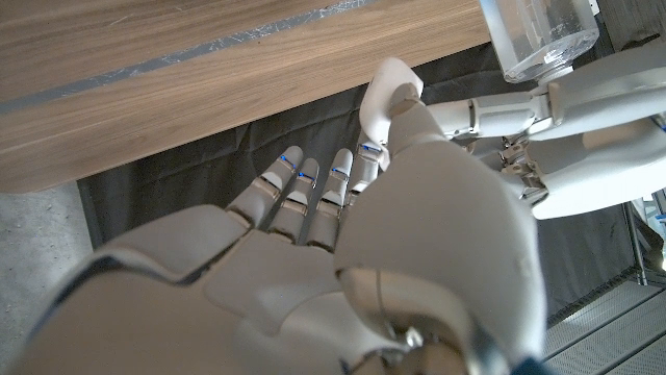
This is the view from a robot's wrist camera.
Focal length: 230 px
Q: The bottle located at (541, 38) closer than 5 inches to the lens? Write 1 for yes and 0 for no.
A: 0
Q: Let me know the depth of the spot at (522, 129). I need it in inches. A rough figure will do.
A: about 5 inches
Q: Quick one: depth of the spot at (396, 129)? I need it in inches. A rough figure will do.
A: about 4 inches
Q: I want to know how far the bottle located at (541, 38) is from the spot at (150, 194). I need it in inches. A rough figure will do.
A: about 30 inches
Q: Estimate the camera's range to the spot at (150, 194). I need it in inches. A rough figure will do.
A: about 22 inches
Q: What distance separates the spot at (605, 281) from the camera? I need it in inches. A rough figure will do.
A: about 32 inches
